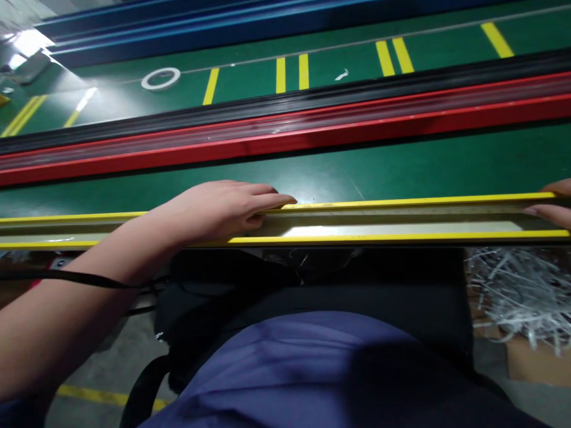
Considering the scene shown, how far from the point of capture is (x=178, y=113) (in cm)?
38.1

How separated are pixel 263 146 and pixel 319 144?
0.09m

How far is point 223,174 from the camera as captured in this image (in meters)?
0.37

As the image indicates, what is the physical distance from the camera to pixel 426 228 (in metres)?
0.25

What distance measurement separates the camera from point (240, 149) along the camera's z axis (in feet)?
1.12

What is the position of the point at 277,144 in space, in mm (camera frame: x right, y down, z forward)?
(-12, -151, 322)

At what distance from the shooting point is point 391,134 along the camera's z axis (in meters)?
0.29

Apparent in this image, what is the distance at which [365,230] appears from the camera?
0.901ft

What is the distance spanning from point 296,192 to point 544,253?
0.98 metres

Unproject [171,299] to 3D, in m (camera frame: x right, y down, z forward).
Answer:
(-0.251, 0.254, 0.451)

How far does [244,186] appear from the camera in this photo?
0.778ft

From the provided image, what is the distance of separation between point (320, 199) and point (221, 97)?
1.341 feet

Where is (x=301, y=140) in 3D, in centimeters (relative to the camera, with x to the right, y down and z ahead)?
(2.6, -15.5, 31.2)

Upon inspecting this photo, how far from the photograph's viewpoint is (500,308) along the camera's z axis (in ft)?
1.92

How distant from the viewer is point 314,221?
294 mm

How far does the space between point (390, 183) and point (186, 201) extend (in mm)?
286
